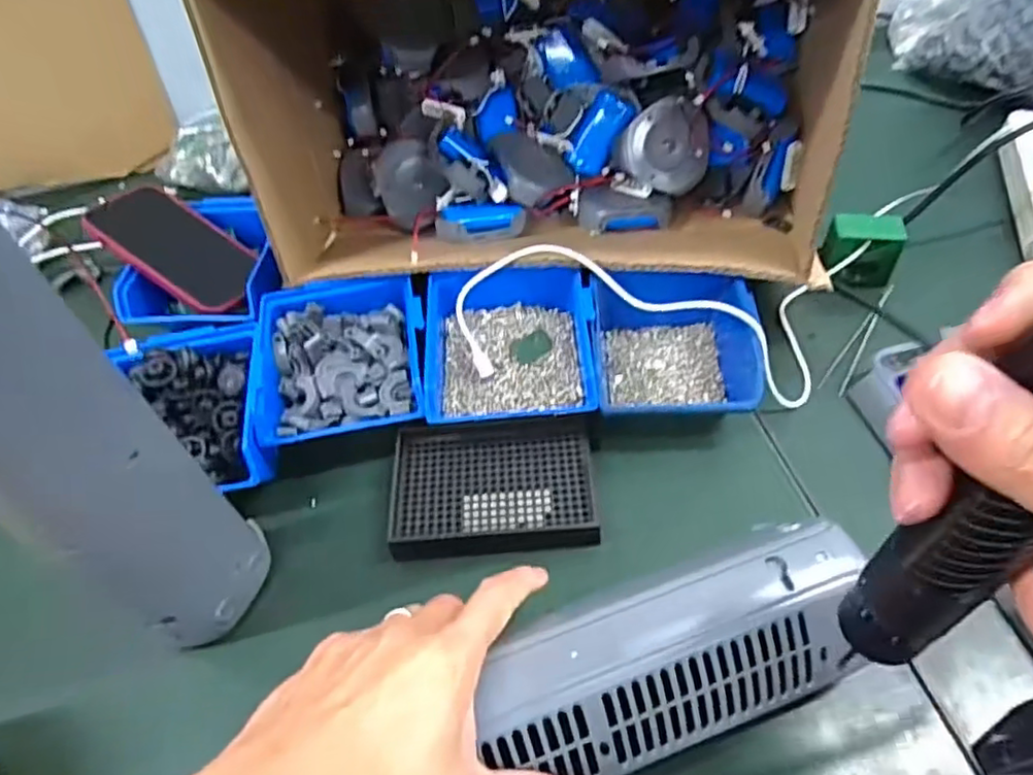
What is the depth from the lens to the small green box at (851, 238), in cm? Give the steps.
Opposite edges: (818, 250), (902, 250)
Physical size parallel to the image plane ≈ 6.9 cm
Apparent size = 902 - 818 = 84 px
Focal length ≈ 660 px
Distance from the camera = focal length × physical size / apparent size = 660 × 6.9 / 84 = 54.2 cm
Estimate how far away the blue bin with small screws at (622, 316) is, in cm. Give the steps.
Opposite edges: (592, 346), (761, 346)
Physical size parallel to the image plane ≈ 12.4 cm
Apparent size = 761 - 592 = 169 px
Distance from the camera = focal length × physical size / apparent size = 660 × 12.4 / 169 = 48.4 cm
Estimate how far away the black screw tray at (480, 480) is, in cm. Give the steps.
Opposite edges: (388, 495), (593, 482)
Physical size parallel to the image plane ≈ 13.9 cm
Apparent size = √((593 - 388)² + (495 - 482)²) = 205 px
Distance from the camera = focal length × physical size / apparent size = 660 × 13.9 / 205 = 44.8 cm
